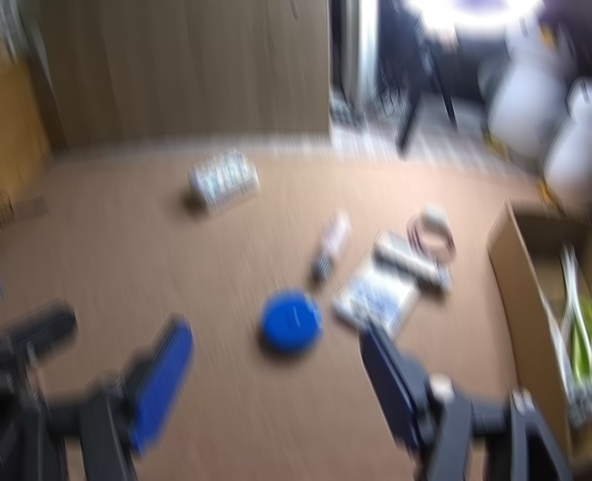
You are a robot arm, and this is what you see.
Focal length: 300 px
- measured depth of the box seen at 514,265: 9.3 inches
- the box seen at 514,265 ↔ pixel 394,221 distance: 5.8 inches
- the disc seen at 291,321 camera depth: 9.7 inches
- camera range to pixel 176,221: 13.8 inches
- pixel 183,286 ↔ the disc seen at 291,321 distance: 4.7 inches
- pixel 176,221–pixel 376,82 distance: 16.2 inches
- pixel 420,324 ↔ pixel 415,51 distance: 16.0 inches
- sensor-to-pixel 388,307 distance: 10.2 inches
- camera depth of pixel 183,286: 11.3 inches
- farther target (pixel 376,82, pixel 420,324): pixel 376,82
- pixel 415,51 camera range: 15.2 inches
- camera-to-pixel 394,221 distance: 13.2 inches
